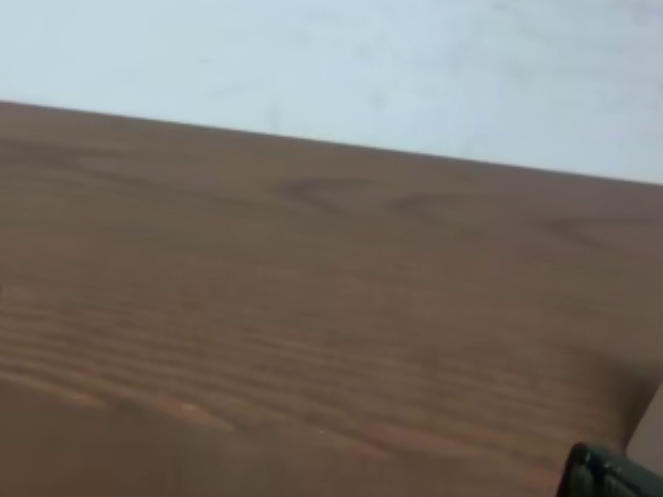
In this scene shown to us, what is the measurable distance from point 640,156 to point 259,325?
0.392m

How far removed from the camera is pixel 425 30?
56.6 cm

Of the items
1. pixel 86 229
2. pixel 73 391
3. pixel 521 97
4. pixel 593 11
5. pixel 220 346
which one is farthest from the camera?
pixel 521 97

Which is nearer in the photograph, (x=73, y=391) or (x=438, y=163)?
(x=73, y=391)

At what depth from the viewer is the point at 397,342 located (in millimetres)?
397

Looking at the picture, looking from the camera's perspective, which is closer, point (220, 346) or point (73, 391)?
point (73, 391)

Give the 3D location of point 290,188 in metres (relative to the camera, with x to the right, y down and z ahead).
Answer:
(-0.033, -0.046, 0.535)

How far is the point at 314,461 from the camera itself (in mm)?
315

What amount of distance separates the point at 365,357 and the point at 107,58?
0.371 meters

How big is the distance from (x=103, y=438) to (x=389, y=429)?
0.135 m

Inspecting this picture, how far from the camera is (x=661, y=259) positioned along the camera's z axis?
523 millimetres

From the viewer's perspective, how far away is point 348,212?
0.517m

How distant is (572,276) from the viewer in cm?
48.5

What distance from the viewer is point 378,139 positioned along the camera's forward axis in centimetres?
61.7

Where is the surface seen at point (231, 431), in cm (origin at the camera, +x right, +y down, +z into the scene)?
(-4.7, 8.5, 32.1)

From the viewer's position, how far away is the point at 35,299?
37.8 centimetres

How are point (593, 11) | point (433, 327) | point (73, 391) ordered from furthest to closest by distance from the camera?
point (593, 11)
point (433, 327)
point (73, 391)

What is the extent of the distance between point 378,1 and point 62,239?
1.012 feet

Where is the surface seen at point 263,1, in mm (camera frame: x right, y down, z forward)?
(-56, -200, 555)

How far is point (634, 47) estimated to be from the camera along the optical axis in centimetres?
57.1

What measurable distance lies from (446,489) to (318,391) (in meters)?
0.076

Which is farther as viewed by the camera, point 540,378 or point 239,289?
point 239,289

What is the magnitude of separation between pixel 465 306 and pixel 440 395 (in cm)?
8.5
